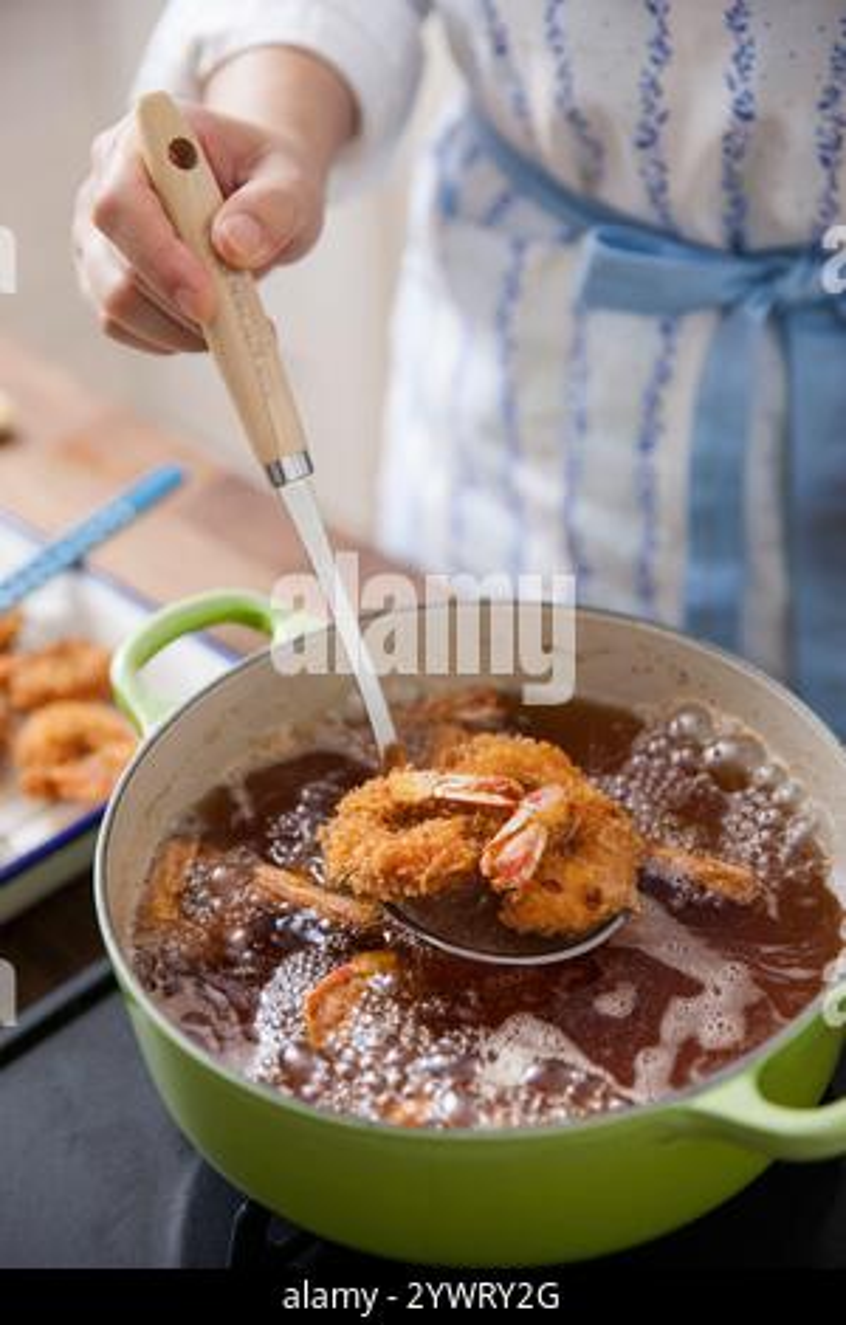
depth reading for the pot handle at x=190, y=624 ... 81.1 centimeters
depth reading for the surface at x=740, y=215 ... 91.9 centimeters
depth reading for the slotted skimmer spoon at x=297, y=491 ... 75.1 centimeters
depth reading for the wooden spoon handle at x=232, y=288 ... 74.6 centimeters
depth reading for the surface at x=836, y=553 ... 98.1 centimeters
depth reading for the surface at x=243, y=1 ... 93.0 centimeters
the surface at x=740, y=759 distance from viewpoint ... 78.0 centimeters
real distance the surface at x=243, y=1 to the pot handle at x=190, y=624 ... 27.4 centimeters
